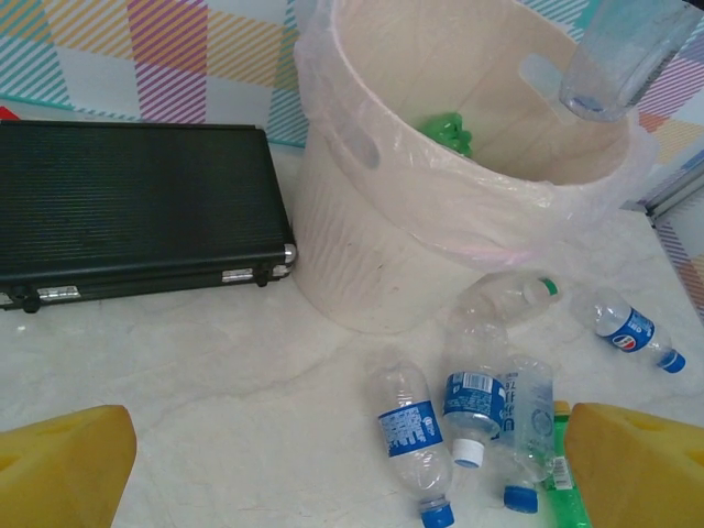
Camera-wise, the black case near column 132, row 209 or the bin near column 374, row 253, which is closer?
The bin is nearer the lens.
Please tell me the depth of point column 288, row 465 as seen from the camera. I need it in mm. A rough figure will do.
423 millimeters from the camera.
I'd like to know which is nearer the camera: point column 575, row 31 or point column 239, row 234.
Should be point column 239, row 234.
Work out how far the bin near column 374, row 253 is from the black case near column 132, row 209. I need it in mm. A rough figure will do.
That's roughly 262 millimeters.
